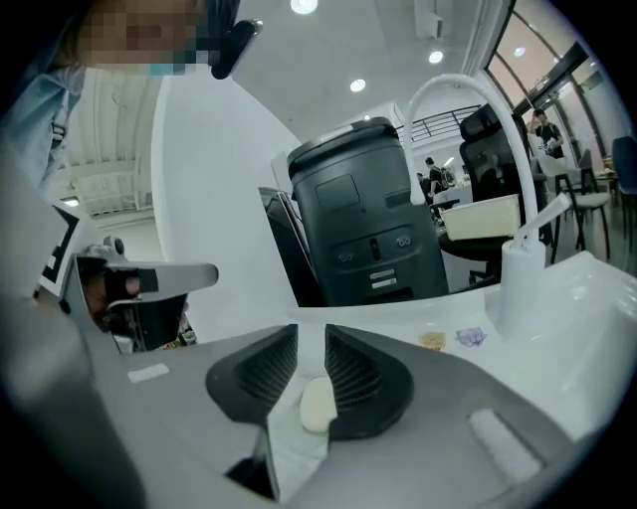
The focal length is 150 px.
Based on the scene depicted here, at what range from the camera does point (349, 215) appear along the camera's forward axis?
0.546 meters

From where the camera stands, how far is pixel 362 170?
506 mm

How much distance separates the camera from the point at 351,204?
537 millimetres

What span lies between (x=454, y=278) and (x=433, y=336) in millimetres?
753

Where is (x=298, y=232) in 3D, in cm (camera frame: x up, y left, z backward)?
(12.0, 12.1, -93.1)

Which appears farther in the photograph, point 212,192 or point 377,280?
point 377,280

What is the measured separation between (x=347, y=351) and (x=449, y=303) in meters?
0.222

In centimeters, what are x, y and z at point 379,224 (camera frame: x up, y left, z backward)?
(9.9, -22.8, -52.2)

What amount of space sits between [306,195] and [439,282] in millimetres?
663

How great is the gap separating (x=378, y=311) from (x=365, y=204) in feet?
1.316

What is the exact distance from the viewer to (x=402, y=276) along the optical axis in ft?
1.723

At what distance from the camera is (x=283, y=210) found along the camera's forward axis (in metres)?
0.869

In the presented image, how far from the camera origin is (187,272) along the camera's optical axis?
11.0 cm

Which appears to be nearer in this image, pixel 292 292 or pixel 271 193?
pixel 292 292

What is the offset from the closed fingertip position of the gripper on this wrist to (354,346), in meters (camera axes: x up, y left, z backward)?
(0.000, -0.028, 0.033)

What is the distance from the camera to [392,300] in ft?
1.817

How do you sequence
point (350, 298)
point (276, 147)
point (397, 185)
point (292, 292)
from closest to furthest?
1. point (292, 292)
2. point (397, 185)
3. point (350, 298)
4. point (276, 147)

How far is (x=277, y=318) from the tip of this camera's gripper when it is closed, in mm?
271

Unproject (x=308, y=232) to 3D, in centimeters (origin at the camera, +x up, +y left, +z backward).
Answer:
(8.3, 4.0, -64.8)

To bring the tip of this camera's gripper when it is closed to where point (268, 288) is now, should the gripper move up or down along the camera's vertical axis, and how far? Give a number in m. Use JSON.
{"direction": "down", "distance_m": 0.036}

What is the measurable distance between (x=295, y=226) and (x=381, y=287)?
2.016 feet

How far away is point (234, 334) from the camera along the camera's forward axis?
241mm

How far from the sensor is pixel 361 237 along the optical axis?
1.795 feet

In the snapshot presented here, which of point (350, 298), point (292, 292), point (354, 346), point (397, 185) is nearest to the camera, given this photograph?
point (354, 346)

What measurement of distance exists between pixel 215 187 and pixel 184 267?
245 millimetres

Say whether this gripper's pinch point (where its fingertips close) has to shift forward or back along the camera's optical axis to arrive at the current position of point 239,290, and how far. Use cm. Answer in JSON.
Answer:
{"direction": "forward", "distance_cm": 17.2}

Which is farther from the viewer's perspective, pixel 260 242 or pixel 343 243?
pixel 343 243
